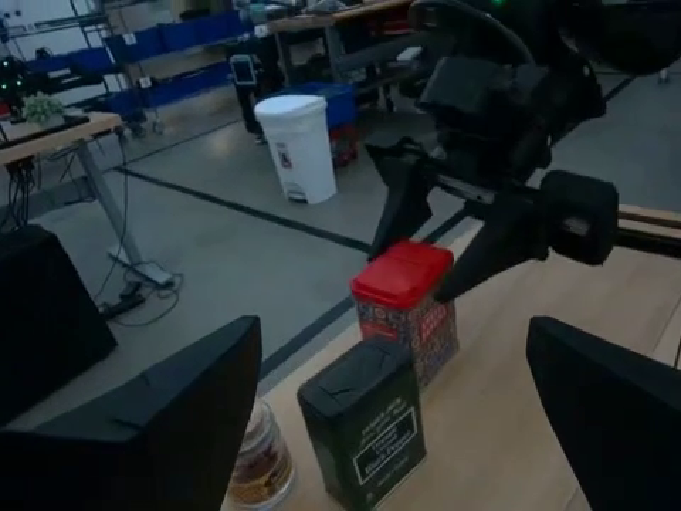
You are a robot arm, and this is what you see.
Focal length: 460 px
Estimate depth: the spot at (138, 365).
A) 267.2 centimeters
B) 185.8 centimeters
B)
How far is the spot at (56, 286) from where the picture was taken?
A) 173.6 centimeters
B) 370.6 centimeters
A)
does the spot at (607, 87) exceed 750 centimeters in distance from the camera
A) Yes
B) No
B)
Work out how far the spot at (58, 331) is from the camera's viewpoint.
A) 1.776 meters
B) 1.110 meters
A)
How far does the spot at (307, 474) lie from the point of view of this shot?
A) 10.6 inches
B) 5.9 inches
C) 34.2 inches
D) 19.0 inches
A)
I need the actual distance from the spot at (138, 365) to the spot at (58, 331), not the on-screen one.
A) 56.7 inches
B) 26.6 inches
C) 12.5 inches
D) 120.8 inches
C)
